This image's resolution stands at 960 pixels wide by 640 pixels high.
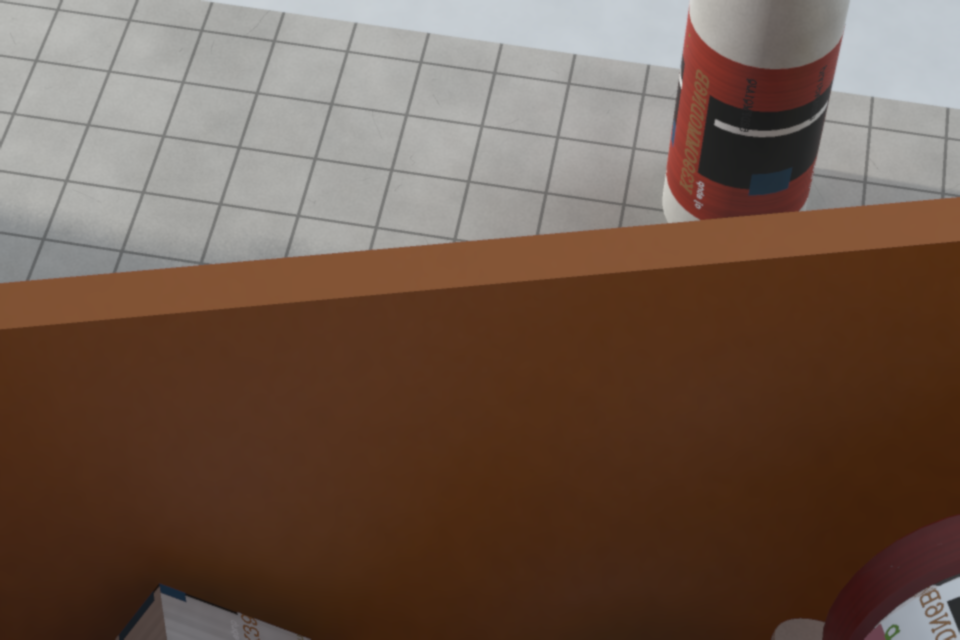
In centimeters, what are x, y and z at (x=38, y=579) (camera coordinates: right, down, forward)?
(-10.7, 6.3, 55.2)

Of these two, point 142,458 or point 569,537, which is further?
point 569,537

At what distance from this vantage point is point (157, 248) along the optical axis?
78.3 centimetres

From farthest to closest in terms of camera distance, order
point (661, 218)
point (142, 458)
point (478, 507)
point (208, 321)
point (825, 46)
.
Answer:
point (661, 218) > point (825, 46) > point (478, 507) > point (142, 458) > point (208, 321)

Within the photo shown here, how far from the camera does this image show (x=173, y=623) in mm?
539

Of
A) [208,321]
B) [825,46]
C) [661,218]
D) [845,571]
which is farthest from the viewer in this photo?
[661,218]

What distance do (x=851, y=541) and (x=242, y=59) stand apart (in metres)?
0.347

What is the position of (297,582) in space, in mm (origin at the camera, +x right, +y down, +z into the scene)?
(-46, 66, 570)

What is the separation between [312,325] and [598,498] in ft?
0.342

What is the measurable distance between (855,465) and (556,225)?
249 millimetres

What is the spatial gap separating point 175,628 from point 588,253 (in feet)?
0.447

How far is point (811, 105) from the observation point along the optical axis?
0.737 m

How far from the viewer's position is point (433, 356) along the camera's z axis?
50.7cm

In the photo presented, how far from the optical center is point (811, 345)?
1.720ft

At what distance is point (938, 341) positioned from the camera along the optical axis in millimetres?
530

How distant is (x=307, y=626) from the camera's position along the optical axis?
58.7cm

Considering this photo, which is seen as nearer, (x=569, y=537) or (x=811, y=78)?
(x=569, y=537)

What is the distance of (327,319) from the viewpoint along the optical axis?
49.1 centimetres

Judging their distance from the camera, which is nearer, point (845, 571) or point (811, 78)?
point (845, 571)

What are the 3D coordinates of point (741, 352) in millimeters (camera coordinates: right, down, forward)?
(60, 7, 522)

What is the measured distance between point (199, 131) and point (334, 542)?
29.5 centimetres

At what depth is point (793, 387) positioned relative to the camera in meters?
0.536

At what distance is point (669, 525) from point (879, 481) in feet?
0.177
